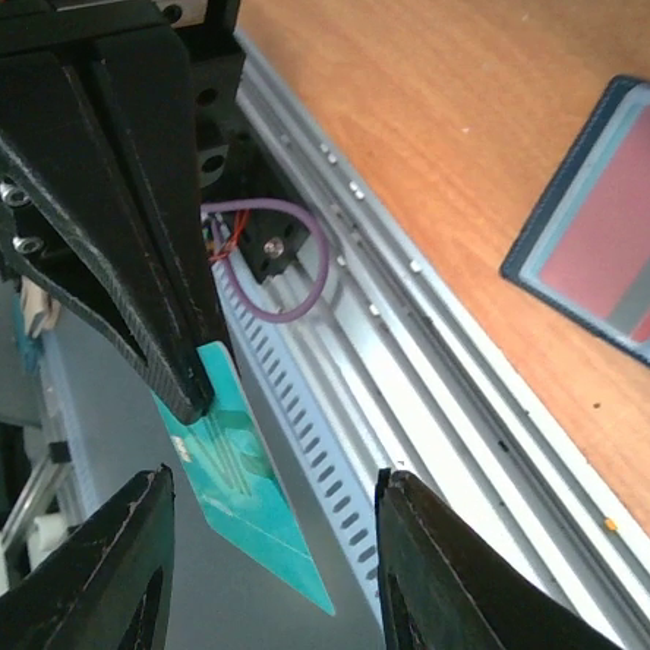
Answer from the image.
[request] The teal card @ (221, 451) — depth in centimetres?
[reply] 12.8 centimetres.
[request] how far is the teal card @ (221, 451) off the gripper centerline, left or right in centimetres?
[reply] 1.2 centimetres left.
